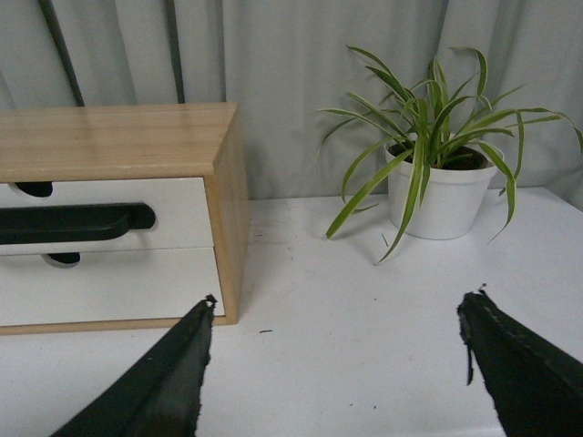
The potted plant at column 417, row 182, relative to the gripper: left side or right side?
right
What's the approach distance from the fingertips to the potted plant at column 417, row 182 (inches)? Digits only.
15.0
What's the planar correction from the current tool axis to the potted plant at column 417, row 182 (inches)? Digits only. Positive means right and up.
[6.4, -5.1]
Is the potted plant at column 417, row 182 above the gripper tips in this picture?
yes
